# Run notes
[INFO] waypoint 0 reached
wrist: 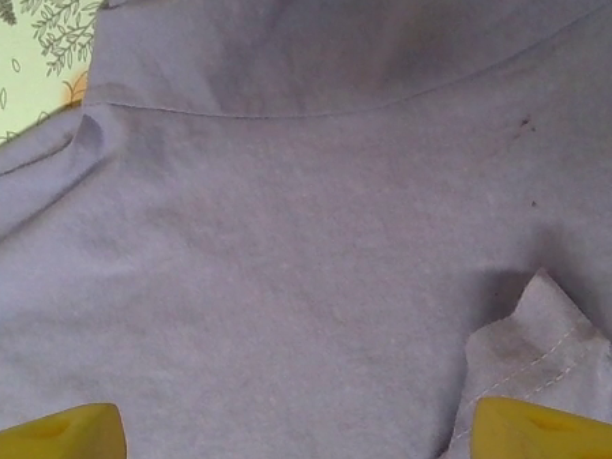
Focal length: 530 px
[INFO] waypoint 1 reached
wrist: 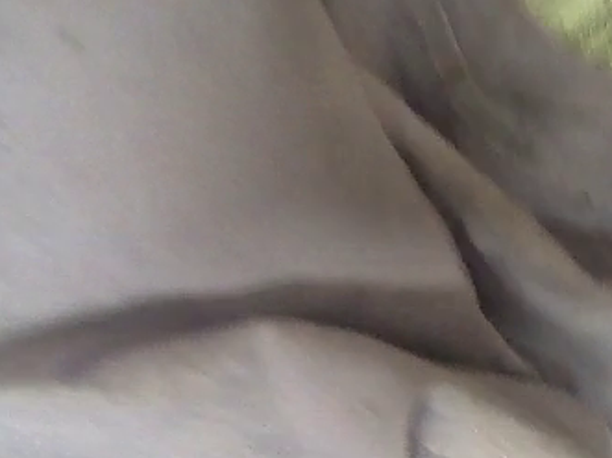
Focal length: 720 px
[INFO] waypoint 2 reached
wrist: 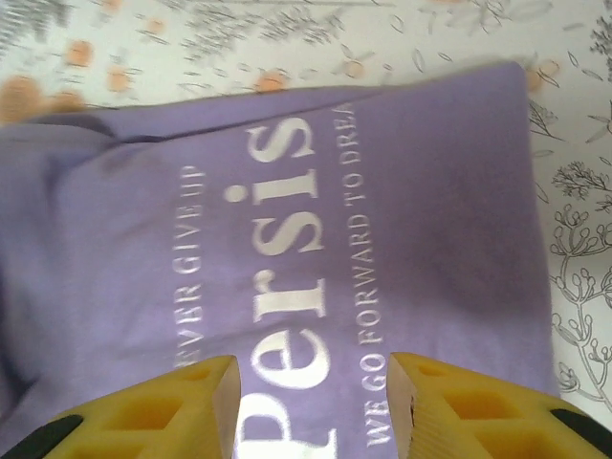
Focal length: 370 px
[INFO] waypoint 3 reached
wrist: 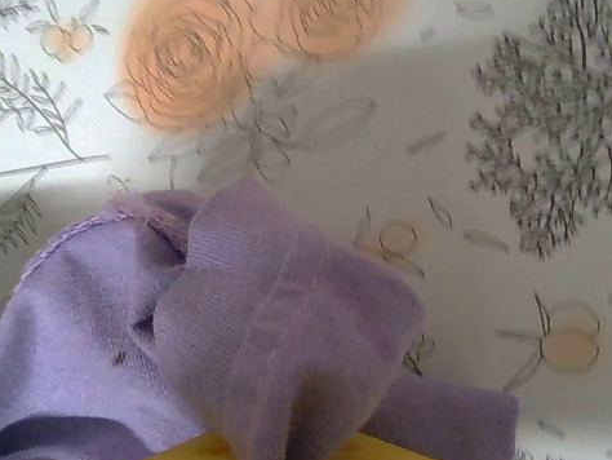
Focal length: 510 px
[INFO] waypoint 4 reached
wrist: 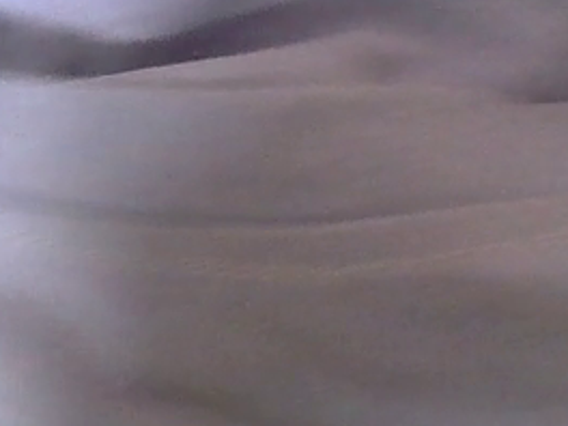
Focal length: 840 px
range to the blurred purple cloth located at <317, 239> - 104 mm
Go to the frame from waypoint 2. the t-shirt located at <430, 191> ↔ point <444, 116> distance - 39 mm
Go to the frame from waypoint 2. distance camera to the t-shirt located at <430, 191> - 176 mm
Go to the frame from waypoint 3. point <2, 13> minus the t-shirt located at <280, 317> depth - 78 mm
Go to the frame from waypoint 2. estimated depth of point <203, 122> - 221 mm
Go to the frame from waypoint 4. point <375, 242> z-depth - 103 mm
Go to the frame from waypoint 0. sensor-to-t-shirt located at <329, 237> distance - 190 mm
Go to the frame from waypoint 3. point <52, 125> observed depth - 153 mm
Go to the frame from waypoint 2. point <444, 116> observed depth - 182 mm
